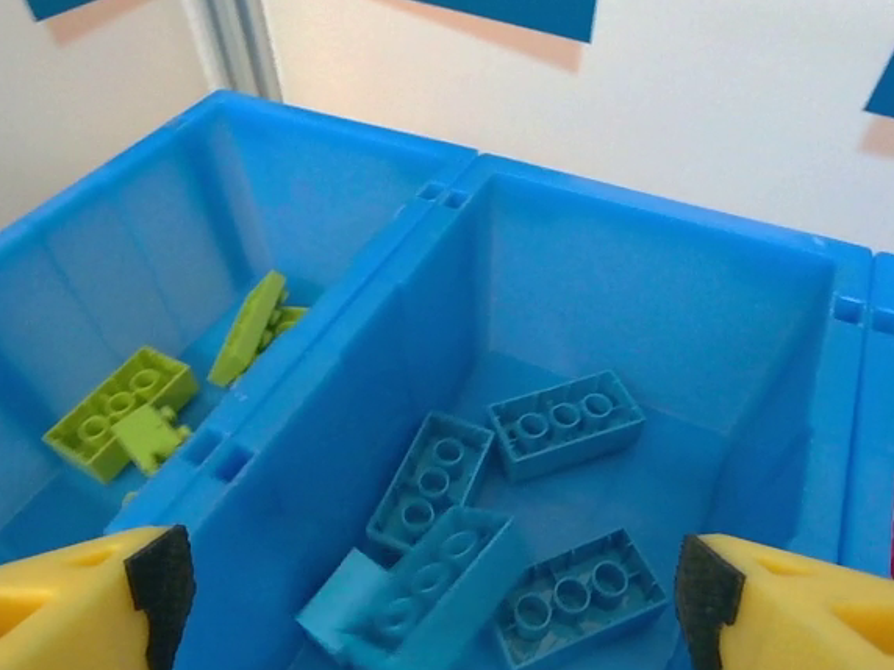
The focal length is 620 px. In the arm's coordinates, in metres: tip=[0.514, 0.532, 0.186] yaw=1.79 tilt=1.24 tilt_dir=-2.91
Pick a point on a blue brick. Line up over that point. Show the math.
Blue brick: at (582, 419)
Spot straight below the gripper: (440, 661)
Error right in the image ≈ 0.063 m
Error up in the image ≈ 0.124 m
Image right, in the arm's axes = (cos(yaw), sin(yaw)) = (cos(1.79), sin(1.79)) = (-0.217, 0.976)
Image up, in the arm's axes = (-sin(yaw), cos(yaw)) = (-0.976, -0.217)
Move = error right × image right + error up × image up = 0.063 × (-0.217, 0.976) + 0.124 × (-0.976, -0.217) = (-0.135, 0.035) m
Goal = tip + move = (0.514, 0.532) + (-0.135, 0.035) = (0.379, 0.567) m
Distance to move = √((-0.135)² + 0.035²) = 0.139 m
Already lined up (within 0.02 m)? 0.139 ≥ 0.02, so no
